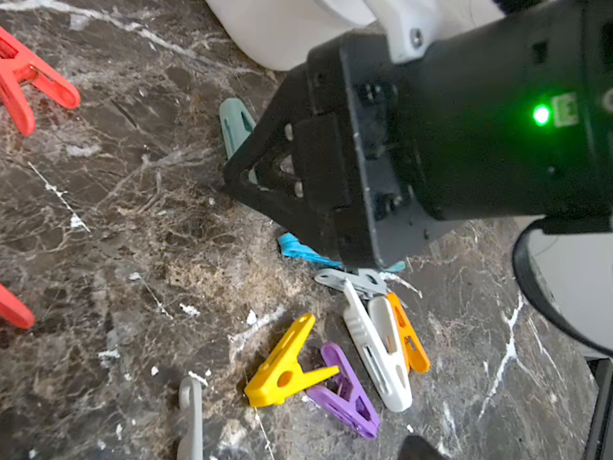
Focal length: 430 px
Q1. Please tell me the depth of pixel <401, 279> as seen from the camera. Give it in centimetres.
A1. About 33 cm

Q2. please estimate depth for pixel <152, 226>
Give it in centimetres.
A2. About 18 cm

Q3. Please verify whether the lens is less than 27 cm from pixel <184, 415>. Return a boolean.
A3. True

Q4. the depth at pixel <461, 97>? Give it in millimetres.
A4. About 135 mm

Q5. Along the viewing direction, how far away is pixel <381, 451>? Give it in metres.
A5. About 0.25 m

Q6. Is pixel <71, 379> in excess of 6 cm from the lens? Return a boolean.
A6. True

